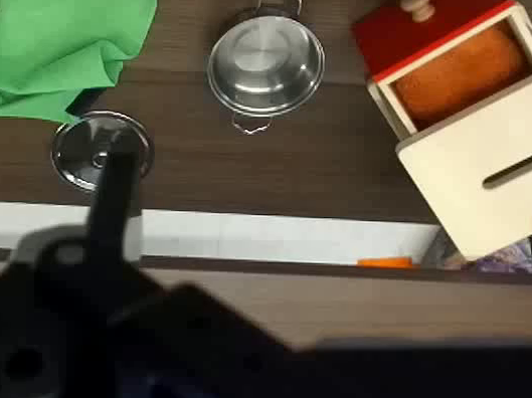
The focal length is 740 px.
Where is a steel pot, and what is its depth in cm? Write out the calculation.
Pixel: (266, 66)
Opposite edges: (215, 95), (309, 30)
Apparent size = sqrt((309 - 215)^2 + (95 - 30)^2) = 114 px
True size ≈ 9.7 cm
Distance from the camera = focal length * true size / apparent size = 740 * 9.7 / 114 = 63.0 cm
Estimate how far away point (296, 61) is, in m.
0.63
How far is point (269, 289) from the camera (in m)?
0.67
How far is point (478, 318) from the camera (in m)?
0.69
